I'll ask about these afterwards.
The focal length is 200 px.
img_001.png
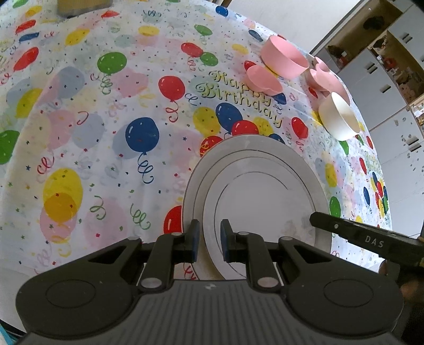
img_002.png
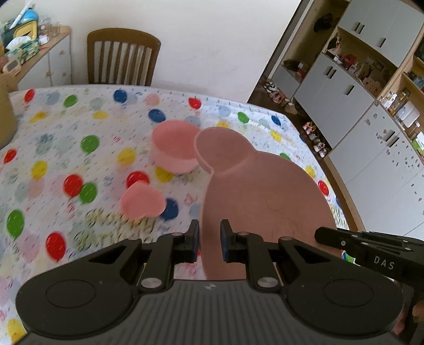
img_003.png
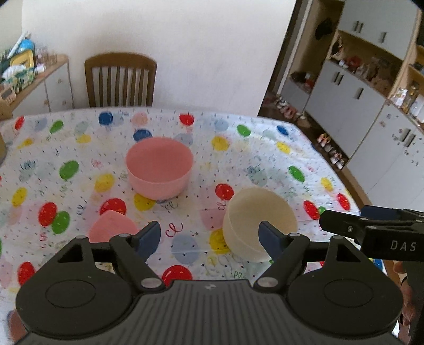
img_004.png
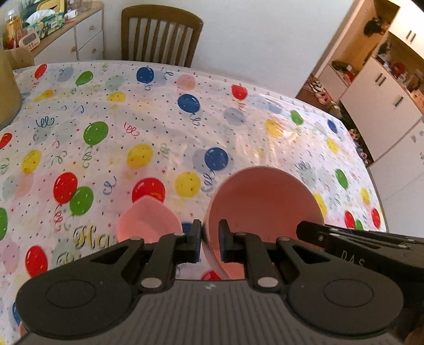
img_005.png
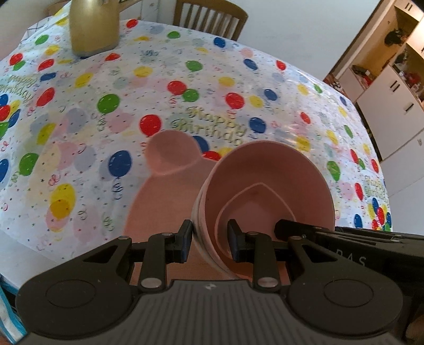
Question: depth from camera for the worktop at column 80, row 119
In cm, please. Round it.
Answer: 29

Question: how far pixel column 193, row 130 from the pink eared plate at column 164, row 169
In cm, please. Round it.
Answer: 13

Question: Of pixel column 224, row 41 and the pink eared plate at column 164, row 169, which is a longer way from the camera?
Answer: pixel column 224, row 41

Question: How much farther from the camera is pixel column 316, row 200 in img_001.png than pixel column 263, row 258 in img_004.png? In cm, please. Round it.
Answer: 15

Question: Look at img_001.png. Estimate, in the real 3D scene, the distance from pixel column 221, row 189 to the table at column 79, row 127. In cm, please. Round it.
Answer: 17

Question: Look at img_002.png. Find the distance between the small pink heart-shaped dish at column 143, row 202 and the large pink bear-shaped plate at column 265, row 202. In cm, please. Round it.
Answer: 20

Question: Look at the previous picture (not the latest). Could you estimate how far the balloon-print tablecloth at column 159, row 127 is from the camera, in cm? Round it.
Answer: 32

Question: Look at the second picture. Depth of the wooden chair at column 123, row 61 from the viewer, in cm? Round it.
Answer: 93

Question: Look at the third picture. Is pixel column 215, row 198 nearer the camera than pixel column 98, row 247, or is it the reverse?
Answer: pixel column 98, row 247

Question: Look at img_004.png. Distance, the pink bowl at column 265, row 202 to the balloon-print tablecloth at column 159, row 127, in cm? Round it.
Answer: 22

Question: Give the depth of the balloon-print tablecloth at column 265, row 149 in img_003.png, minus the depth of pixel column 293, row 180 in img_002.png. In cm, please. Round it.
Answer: 27

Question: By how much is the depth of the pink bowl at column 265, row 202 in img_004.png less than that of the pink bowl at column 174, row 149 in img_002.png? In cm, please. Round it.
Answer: 19

